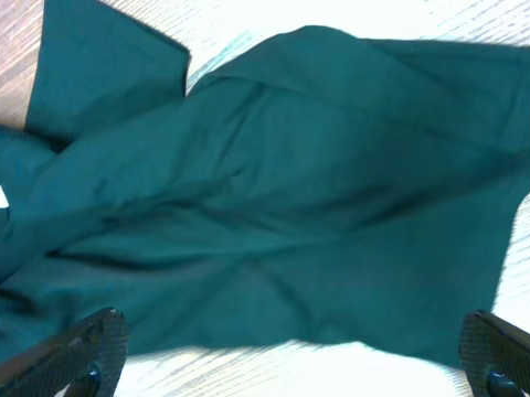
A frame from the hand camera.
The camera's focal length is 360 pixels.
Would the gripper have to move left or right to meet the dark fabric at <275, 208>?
left
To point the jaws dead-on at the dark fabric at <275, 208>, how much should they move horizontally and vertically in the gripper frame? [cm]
1.9 left / 9.0 down
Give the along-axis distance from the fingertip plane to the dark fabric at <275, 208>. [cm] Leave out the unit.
25.2
